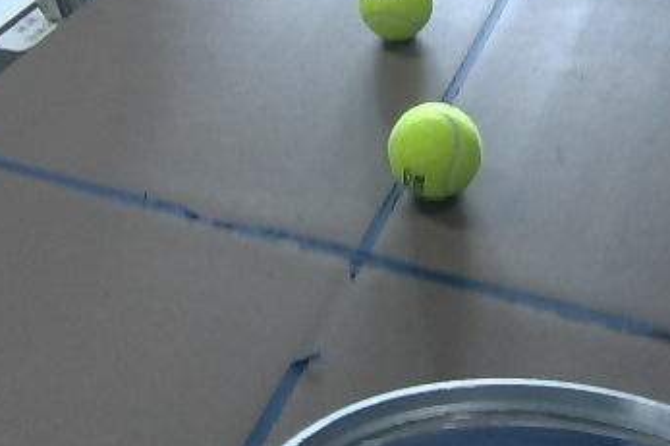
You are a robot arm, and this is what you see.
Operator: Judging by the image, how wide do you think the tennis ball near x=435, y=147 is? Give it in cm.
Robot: 6.6 cm
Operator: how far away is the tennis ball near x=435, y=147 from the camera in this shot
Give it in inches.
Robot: 24.7 in
